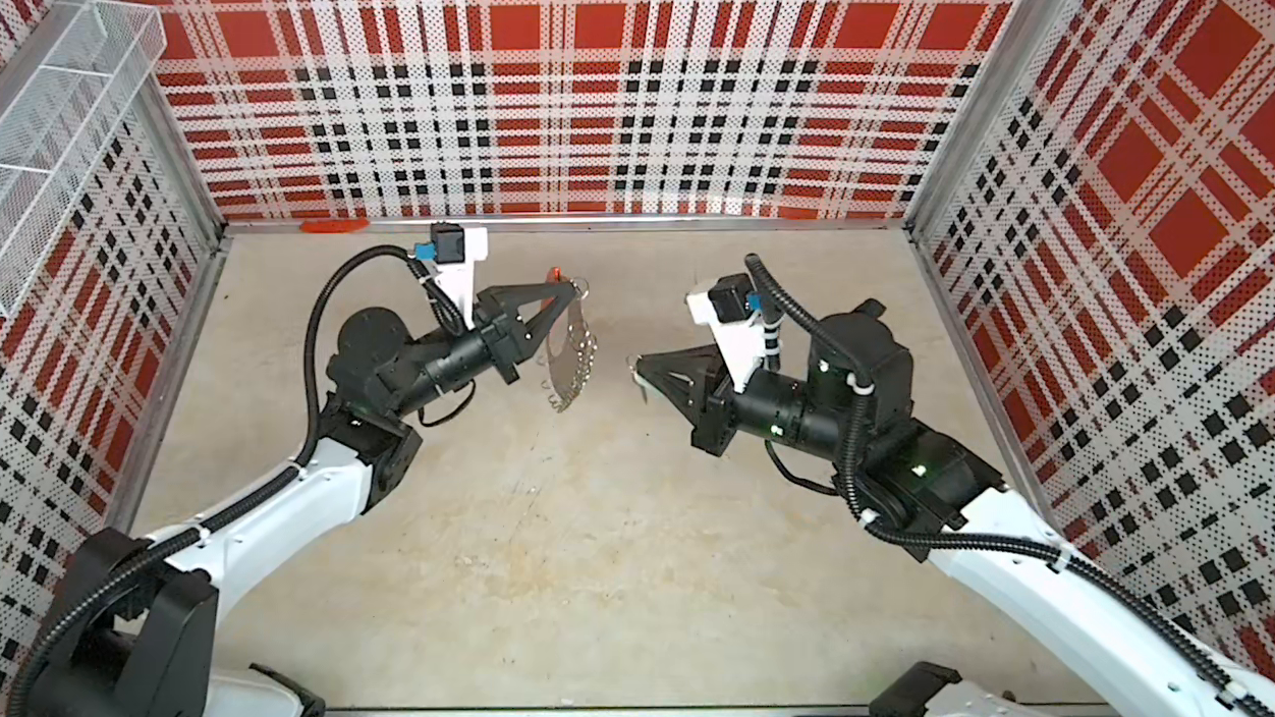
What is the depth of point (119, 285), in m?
1.03
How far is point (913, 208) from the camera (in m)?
1.25
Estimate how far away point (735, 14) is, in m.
1.01
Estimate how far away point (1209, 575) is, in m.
0.74
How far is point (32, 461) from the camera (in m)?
0.84
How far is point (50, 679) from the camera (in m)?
0.44
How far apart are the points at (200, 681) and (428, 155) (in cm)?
87.7
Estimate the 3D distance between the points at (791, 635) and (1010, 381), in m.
0.51
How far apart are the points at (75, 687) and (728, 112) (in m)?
1.04
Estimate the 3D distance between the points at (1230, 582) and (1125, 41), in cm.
58.0
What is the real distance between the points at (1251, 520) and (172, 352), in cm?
131.3
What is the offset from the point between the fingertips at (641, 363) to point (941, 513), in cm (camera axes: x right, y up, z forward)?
17.6, -8.5, -19.4
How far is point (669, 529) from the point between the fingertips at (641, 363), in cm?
30.9
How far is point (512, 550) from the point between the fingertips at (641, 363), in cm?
33.2
